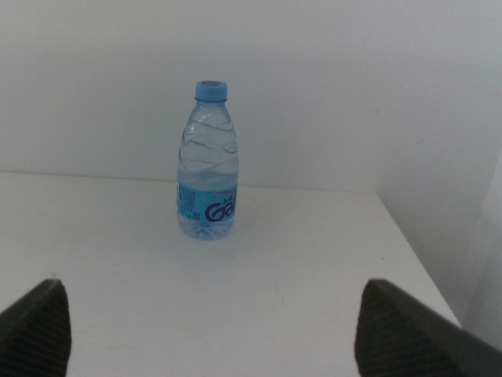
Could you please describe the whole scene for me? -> A clear plastic water bottle with a blue cap and a blue label stands near the back edge of a white table. Behind it is a plain, pale grey wall. Two dark gripper fingers show at the lower left and lower right corners, and the rest of the table is empty.
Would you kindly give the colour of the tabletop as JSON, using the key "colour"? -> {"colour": "white"}
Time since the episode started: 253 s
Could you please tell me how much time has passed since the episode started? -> 253 seconds.
Work out how far the bottle at x=210, y=162 is from the camera's viewpoint. -> approx. 482mm
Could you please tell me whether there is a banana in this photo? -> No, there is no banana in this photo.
Within 33mm, is the end effector aimed at the bottle at x=210, y=162? Yes or no? -> no
